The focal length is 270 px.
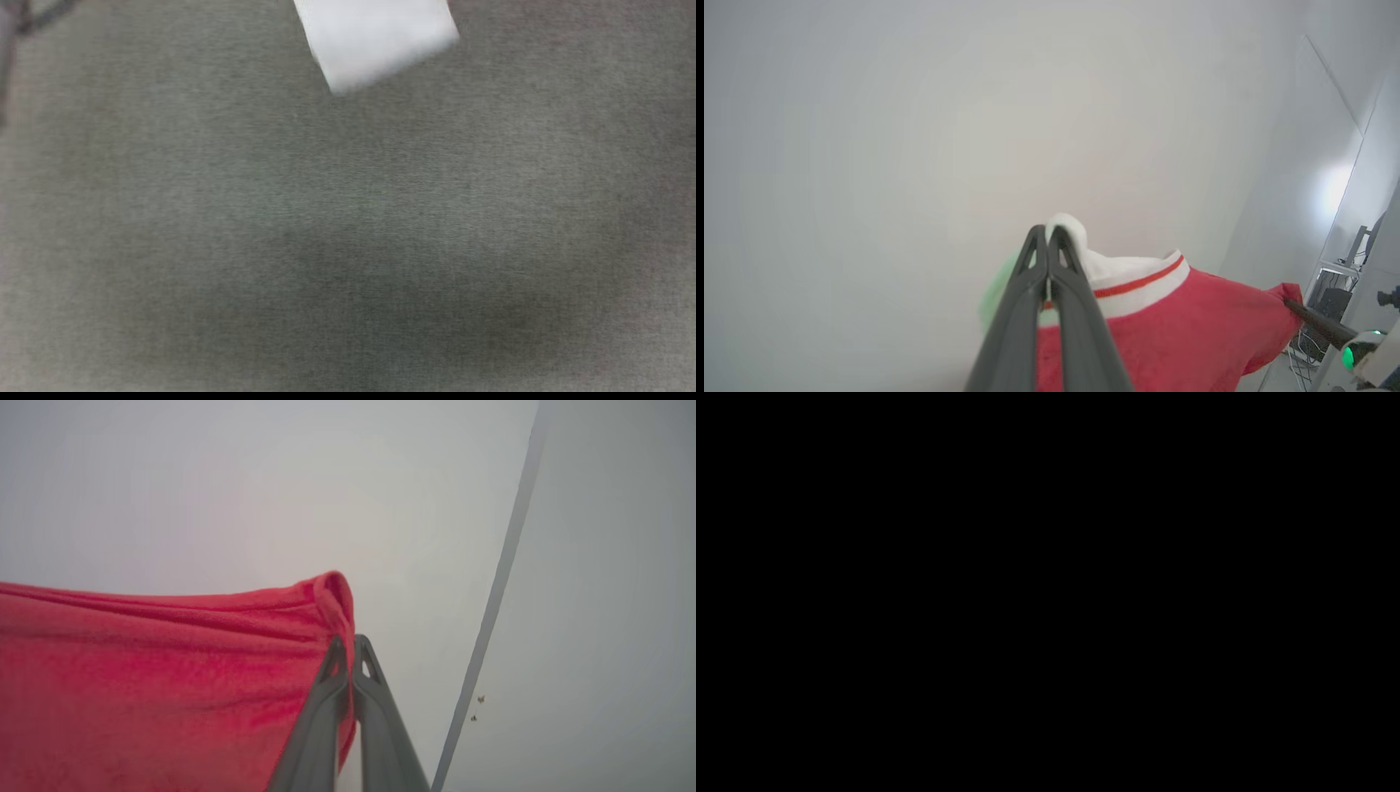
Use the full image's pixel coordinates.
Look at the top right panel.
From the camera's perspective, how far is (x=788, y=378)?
0.783ft

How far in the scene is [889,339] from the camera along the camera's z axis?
0.265 m

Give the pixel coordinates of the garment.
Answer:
(1165, 337)

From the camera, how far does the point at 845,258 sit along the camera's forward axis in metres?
0.254

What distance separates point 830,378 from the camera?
0.245 metres

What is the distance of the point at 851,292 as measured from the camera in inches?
10.15

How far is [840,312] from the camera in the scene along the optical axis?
10.08 inches
